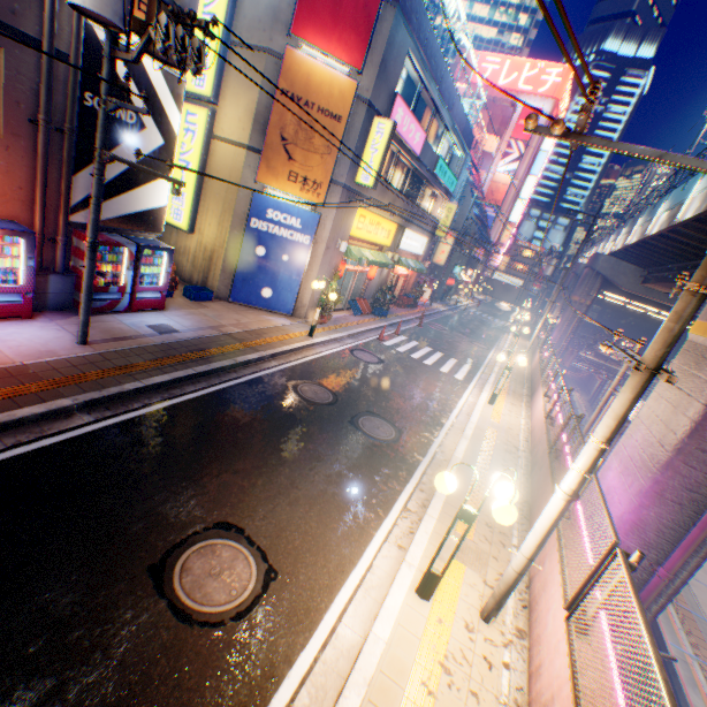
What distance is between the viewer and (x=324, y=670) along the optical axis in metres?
4.25

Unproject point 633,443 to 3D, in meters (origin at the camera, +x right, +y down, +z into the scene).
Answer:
(6.82, 2.19, 8.96)

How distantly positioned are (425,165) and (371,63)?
8.47m

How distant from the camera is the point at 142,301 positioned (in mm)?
11175

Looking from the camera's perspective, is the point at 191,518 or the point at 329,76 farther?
the point at 329,76

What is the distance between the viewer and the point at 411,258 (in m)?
27.0

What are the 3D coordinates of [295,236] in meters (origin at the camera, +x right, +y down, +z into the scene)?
(-2.33, -4.68, 14.72)

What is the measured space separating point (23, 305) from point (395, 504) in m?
9.52

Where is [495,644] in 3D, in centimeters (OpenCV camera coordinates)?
(195, 399, 504)

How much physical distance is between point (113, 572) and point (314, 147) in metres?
13.8

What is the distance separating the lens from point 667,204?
20.0m

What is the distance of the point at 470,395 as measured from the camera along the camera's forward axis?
1503cm

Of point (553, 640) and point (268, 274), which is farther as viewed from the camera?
point (268, 274)

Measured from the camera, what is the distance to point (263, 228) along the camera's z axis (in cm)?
1425

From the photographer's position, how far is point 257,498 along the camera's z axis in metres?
6.33

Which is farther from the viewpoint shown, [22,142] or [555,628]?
[22,142]

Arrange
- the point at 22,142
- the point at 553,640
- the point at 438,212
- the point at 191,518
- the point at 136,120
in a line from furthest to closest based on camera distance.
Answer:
1. the point at 438,212
2. the point at 136,120
3. the point at 22,142
4. the point at 191,518
5. the point at 553,640

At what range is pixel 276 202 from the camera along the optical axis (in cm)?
1401

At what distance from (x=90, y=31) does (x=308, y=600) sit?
39.3ft

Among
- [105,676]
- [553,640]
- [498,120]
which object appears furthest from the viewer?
[498,120]

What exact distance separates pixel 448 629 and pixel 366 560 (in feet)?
4.81

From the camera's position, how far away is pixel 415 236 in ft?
82.3

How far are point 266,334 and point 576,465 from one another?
10657 mm
